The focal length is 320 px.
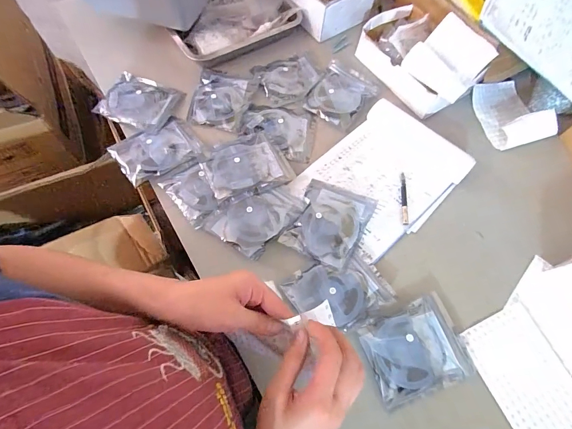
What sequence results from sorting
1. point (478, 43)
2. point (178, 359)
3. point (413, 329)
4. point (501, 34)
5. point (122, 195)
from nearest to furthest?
point (178, 359)
point (413, 329)
point (501, 34)
point (478, 43)
point (122, 195)

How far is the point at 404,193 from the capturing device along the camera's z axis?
23.65 inches

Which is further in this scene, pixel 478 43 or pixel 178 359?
pixel 478 43

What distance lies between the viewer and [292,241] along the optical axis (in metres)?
0.55

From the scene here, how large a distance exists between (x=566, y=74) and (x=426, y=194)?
356 mm

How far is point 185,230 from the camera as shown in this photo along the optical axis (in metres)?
0.56

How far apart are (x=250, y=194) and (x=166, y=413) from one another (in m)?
0.39

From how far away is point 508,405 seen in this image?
1.538 feet

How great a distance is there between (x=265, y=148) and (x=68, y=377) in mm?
487

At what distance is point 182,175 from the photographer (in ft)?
1.94

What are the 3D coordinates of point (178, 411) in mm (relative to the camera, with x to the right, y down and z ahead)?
(-80, 147, 239)

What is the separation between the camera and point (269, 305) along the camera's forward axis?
0.34m

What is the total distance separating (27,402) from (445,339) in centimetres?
51.0

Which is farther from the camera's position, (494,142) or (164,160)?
(494,142)

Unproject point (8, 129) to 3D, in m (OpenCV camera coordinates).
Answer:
(-0.662, -0.203, 0.765)

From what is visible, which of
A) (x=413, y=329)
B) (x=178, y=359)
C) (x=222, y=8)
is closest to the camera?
(x=178, y=359)

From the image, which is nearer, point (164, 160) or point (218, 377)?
point (218, 377)

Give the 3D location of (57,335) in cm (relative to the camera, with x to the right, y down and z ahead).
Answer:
(-15.8, 8.4, 22.2)

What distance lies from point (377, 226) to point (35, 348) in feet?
1.63

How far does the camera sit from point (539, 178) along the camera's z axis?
62.9cm

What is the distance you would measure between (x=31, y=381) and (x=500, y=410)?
57.0 centimetres

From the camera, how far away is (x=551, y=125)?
658 mm

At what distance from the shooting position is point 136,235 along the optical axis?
2.223ft
